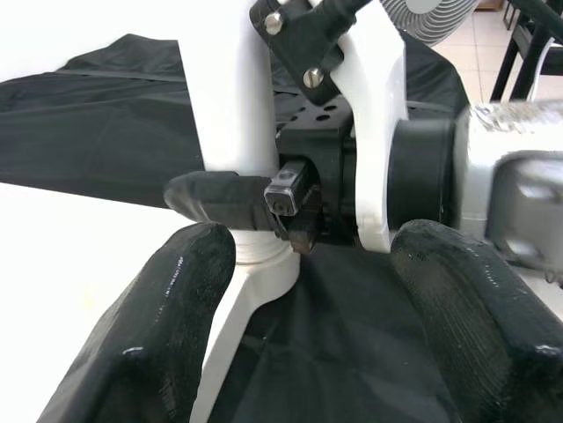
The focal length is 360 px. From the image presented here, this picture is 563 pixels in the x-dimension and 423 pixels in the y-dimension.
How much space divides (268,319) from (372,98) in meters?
0.14

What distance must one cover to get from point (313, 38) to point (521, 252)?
85 millimetres

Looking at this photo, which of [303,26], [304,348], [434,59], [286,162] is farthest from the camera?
[434,59]

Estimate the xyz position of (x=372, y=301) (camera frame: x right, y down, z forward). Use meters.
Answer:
(0.051, 0.052, 0.200)

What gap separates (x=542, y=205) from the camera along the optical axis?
0.09m

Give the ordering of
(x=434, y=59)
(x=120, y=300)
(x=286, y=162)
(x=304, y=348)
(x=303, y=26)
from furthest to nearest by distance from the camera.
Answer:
(x=434, y=59) → (x=304, y=348) → (x=286, y=162) → (x=303, y=26) → (x=120, y=300)

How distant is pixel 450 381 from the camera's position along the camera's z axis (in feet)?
0.24

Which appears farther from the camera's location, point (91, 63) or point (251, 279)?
point (91, 63)

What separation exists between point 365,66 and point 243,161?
68mm

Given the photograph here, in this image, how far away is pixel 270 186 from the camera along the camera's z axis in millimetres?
121

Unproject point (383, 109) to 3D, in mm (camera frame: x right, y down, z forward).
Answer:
(31, -31, 110)

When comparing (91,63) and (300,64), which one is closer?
(300,64)

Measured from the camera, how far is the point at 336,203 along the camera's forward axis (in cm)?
12.7

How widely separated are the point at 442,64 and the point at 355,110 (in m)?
0.41

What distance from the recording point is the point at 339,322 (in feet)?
0.64

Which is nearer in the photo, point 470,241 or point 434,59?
point 470,241

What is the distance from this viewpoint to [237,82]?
13.9cm

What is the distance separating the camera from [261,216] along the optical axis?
5.37 inches

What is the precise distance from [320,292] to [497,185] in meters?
0.13

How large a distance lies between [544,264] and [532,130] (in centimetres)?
3.7

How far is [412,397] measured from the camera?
16.0 centimetres

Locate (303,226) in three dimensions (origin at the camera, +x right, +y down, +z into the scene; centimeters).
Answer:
(0.7, 0.6, 12.8)

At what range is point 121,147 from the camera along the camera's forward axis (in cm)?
32.7
